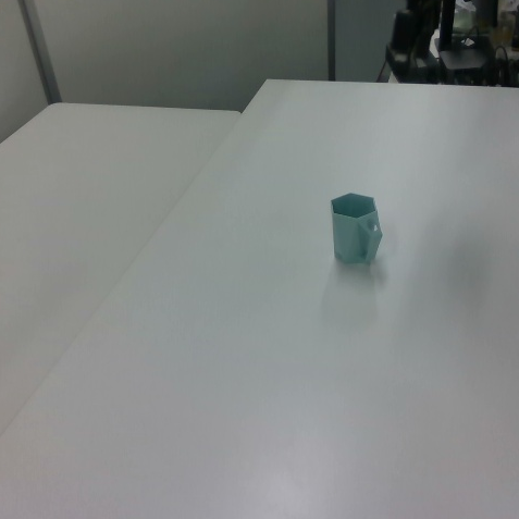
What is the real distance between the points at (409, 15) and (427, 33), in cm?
12.6
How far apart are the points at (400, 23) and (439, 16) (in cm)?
13.6
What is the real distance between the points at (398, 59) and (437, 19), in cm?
12.3
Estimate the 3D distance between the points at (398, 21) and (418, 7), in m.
0.04
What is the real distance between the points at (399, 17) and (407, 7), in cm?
3.2
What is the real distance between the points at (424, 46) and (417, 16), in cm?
10.8
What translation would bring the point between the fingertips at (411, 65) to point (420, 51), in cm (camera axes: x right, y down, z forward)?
2.1, -3.1, 2.4
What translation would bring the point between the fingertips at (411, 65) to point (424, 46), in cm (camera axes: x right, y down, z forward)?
2.6, -3.7, 1.6
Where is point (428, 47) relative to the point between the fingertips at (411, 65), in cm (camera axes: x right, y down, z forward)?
3.1, -3.5, 1.3
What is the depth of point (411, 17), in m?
0.98
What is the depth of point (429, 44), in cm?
109.9
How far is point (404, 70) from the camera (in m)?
1.04
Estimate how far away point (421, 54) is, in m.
1.11
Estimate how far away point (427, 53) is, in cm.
110.9
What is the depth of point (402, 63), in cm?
103.7
